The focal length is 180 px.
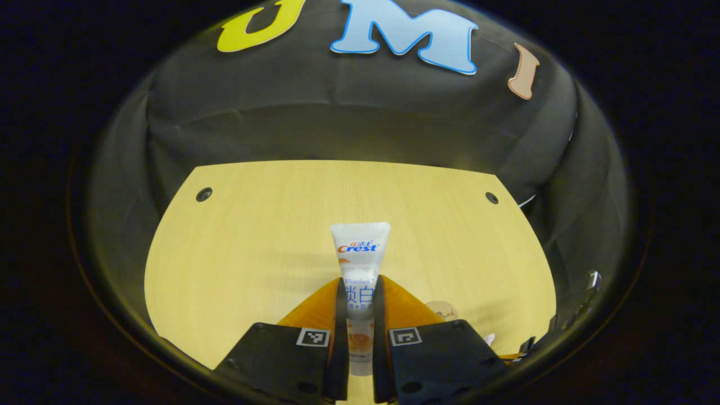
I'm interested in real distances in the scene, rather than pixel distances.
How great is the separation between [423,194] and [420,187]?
0.115ft

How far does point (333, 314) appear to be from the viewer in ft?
0.287

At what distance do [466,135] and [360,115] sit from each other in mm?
333

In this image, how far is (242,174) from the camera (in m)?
0.422

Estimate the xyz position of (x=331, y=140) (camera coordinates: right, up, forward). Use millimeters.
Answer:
(-83, 208, 481)

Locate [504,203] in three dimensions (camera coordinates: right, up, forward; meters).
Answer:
(0.499, 0.001, 0.463)

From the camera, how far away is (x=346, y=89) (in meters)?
0.363

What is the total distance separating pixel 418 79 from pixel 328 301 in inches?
21.04

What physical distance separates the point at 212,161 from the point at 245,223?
1.342 ft

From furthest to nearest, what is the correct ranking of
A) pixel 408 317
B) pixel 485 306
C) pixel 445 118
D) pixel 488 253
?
pixel 445 118 → pixel 488 253 → pixel 485 306 → pixel 408 317

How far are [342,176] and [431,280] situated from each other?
1.122ft

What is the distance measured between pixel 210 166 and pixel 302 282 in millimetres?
557

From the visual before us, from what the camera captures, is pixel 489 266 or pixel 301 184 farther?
pixel 301 184

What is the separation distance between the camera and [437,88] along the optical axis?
354mm

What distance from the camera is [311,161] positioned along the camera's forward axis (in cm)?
49.7

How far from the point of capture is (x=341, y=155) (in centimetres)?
52.3

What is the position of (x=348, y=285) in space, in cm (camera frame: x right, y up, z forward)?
(-0.9, -7.1, 12.4)

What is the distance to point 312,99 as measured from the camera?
0.376 meters

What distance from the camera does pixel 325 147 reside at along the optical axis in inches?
19.53

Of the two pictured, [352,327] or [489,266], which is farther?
[489,266]

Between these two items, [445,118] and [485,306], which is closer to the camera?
[485,306]

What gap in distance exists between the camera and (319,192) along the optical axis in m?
0.400

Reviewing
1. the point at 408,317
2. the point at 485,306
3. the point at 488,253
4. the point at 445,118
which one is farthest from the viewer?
the point at 445,118
